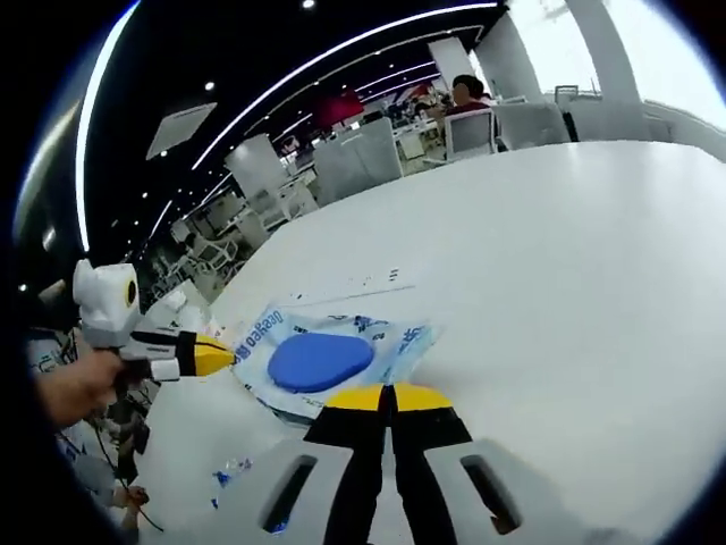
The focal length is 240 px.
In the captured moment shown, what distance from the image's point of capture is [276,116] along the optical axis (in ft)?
13.632

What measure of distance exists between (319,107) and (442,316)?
3535mm

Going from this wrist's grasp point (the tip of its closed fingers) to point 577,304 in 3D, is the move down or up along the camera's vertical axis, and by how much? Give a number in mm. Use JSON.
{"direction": "up", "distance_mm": 23}

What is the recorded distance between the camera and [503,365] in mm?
204

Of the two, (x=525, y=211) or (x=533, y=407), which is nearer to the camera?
(x=533, y=407)

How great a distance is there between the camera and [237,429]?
0.246m

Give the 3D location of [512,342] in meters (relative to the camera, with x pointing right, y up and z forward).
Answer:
(0.131, -0.068, 0.217)

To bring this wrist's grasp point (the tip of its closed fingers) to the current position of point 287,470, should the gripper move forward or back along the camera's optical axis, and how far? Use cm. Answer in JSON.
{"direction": "back", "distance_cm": 8.1}

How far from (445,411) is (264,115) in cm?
591.9

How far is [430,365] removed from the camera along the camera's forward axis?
240 mm

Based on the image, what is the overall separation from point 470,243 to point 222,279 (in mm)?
4254

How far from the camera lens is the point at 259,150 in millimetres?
4107

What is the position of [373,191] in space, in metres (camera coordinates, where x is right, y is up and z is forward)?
(-0.043, 0.323, 0.869)

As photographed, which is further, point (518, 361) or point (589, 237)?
point (589, 237)

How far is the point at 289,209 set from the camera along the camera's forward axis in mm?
2867

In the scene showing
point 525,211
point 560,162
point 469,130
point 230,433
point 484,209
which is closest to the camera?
point 230,433

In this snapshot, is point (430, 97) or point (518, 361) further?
point (430, 97)

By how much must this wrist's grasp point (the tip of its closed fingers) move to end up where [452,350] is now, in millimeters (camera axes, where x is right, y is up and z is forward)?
(61, -24, 115)

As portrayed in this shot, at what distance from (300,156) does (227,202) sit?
2.159 meters

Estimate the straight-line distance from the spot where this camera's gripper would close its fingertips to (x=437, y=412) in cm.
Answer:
4.8

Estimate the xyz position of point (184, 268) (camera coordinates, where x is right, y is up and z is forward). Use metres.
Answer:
(-4.202, 0.172, 3.706)

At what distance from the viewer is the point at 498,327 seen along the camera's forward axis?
239mm

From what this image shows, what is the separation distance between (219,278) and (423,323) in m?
4.310

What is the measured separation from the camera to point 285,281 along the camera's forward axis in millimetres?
558

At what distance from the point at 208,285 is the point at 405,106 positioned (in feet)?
17.481

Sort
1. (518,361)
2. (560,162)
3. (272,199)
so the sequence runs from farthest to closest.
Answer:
(272,199)
(560,162)
(518,361)

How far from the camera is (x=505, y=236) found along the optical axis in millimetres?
352
